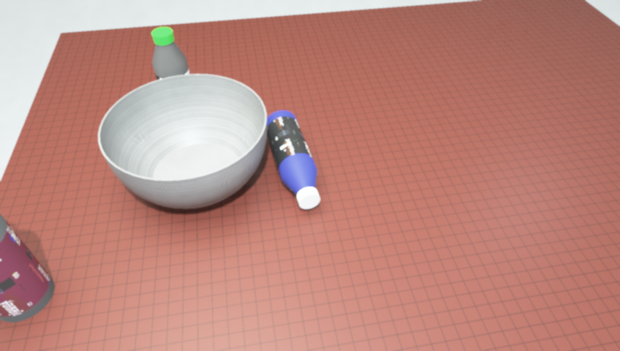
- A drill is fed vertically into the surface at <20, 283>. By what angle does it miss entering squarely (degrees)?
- 90 deg.
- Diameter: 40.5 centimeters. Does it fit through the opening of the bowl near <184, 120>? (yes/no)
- No.
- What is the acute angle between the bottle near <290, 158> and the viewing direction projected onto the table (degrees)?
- 17 deg.
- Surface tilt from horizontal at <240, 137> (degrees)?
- 53 deg.
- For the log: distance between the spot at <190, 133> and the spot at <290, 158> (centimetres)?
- 19.3 centimeters.
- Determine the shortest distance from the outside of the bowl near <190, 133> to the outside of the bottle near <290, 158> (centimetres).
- 1.9 centimeters.
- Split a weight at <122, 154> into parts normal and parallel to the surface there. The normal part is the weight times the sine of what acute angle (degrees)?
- 23 deg.
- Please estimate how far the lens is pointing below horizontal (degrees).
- 47 deg.
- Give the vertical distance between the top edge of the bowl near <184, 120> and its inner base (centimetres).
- 10.2 centimeters.
